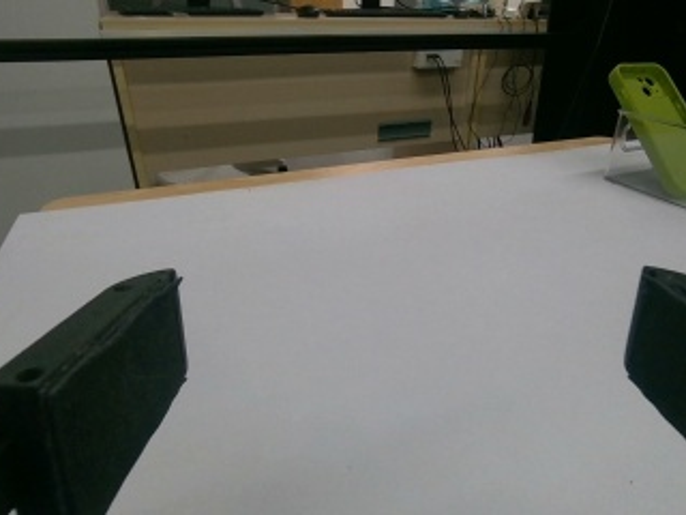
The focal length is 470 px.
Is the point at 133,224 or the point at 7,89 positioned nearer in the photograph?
the point at 133,224

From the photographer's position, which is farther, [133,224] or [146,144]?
[146,144]

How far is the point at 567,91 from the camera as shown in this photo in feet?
4.87

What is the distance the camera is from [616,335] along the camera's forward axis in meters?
0.26

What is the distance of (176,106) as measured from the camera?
1.38 metres

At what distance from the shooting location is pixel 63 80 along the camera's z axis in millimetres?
1223

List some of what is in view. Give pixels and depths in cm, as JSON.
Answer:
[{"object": "case", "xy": [663, 129], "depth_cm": 42.6}]

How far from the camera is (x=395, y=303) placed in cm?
28.8

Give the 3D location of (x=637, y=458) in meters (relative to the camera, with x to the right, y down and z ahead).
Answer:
(0.121, 0.082, 0.187)

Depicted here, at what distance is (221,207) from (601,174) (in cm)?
41.0

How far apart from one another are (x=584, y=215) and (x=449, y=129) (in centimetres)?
139.0

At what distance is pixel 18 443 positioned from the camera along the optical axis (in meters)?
0.06

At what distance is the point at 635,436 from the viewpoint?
0.20 meters

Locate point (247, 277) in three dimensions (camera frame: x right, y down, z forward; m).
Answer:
(-0.064, 0.014, 0.314)

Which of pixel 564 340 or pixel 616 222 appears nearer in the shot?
pixel 564 340

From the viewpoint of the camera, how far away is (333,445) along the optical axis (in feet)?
0.64

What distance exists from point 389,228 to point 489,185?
158 millimetres

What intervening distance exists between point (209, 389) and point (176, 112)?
52.40 inches
